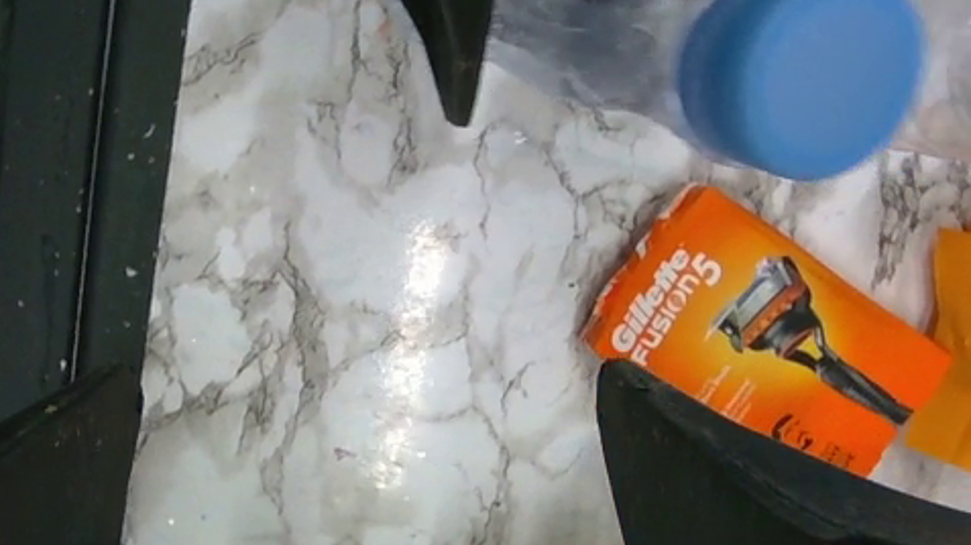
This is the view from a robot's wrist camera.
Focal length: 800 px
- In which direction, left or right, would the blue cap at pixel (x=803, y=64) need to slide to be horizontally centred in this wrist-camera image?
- left
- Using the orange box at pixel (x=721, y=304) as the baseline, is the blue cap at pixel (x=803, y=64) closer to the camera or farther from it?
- closer
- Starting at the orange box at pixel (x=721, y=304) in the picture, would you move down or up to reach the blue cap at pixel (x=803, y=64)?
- up
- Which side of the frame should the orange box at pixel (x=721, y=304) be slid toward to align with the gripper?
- left
